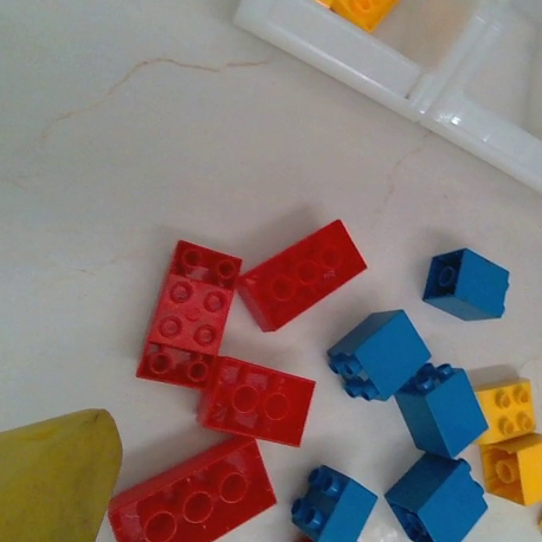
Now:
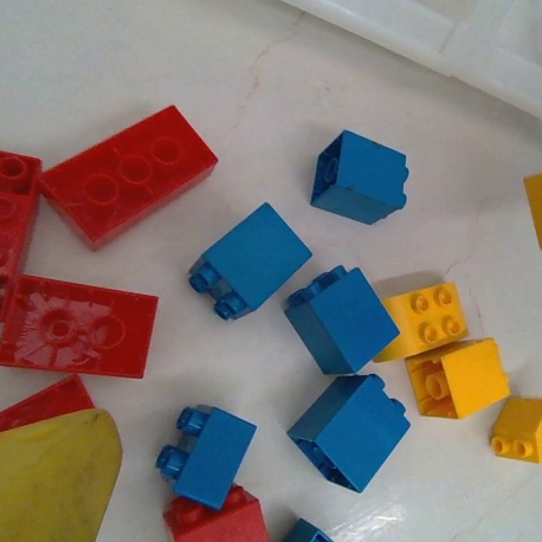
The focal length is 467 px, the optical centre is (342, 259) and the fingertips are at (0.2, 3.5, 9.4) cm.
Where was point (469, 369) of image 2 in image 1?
[538, 464]
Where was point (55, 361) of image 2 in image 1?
[241, 426]
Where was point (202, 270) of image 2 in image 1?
[350, 362]
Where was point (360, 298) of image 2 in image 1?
[463, 397]
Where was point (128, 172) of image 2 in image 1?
[302, 274]
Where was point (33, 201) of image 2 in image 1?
[233, 293]
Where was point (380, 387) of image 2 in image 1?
[467, 471]
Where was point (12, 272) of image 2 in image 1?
[216, 352]
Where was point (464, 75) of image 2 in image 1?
out of view
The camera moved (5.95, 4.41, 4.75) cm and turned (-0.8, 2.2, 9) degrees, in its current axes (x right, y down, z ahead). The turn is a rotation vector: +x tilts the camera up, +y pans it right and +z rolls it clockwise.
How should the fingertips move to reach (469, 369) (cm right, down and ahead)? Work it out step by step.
Same point in image 1: (538, 464)
Lens distortion: small
With the camera's turn undone = (538, 464) rotated by (0.8, -2.2, -9) degrees = (545, 422)
Shift in x = 545 − 469 = 76 px
Pixels from centre = 545 − 342 = 203 px
Depth = (focal length × move right − pixels from centre × move ahead) ÷ shift = (467 × 5.95 − 203 × 4.75) ÷ 76 = (2778.65 − 964.25) ÷ 76 = 1814.4 ÷ 76 = 23.9 cm
Right of the camera = (x − centre x) × depth ÷ focal length = (469 − 342) × 23.9 ÷ 467 = 6.5 cm
Down from the camera = (y − centre y) × depth ÷ focal length = (369 − 259) × 23.9 ÷ 467 = 5.6 cm
Offset = (right, down, depth) − fingertips = (6.5, 5.6, 23.9) − (0.2, 3.5, 9.4) = (6.3, 2.1, 14.5) cm
Between the fingers? no
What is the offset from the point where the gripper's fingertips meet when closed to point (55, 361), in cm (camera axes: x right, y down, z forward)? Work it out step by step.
Same point in image 1: (241, 426)
Lens distortion: small
With the camera's turn undone = (241, 426) rotated by (0.8, -2.2, -9) degrees = (250, 435)
Shift in x = 250 − 55 = 195 px
Pixels from centre = 250 − 342 = -92 px
Depth = (focal length × move right − pixels from centre × move ahead) ÷ shift = (467 × 5.95 − (-92) × 4.75) ÷ 195 = (2778.65 − (-437)) ÷ 195 = 3215.65 ÷ 195 = 16.5 cm
Right of the camera ≈ -10.3 cm
Down from the camera ≈ 3.6 cm
Offset = (right, down, depth) − fingertips = (-10.3, 3.6, 16.5) − (0.2, 3.5, 9.4) = (-10.5, 0.1, 7.1) cm
Between the fingers? no
